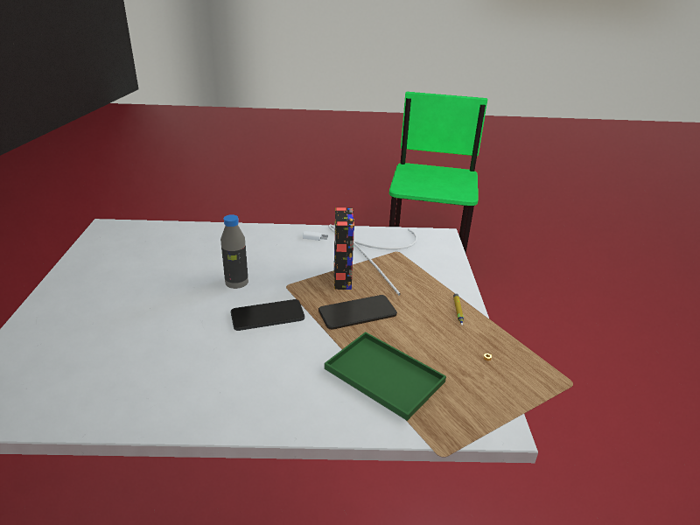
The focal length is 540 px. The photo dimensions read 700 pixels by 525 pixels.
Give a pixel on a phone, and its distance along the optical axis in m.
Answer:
(267, 314), 1.112 m

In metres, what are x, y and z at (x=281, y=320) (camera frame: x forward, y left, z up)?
(1.096, 0.140, -0.118)

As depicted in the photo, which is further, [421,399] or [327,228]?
[327,228]

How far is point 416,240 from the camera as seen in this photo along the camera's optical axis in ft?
4.60

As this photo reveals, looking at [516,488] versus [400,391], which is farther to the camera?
[516,488]

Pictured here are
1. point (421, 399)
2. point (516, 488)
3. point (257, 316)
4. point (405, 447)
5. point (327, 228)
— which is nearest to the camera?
point (405, 447)

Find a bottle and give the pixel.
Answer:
(234, 254)

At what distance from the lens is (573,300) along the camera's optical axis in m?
2.73

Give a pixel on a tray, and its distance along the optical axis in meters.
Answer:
[386,374], 0.980 meters

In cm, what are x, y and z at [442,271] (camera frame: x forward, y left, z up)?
(129.0, -22.1, -2.2)

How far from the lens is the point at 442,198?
2.63 metres

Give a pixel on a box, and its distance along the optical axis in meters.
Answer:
[343,248], 1.153 meters

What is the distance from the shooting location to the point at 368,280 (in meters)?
1.25

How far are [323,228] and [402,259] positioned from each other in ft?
0.82

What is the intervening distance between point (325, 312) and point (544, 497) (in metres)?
1.16

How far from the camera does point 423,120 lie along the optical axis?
2.85 metres

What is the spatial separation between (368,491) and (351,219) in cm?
104.6

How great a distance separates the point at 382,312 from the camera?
112.9 cm

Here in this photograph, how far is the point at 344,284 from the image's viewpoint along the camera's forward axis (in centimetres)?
120.3

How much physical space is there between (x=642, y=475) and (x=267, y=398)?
1.56 meters

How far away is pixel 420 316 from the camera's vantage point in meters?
1.14
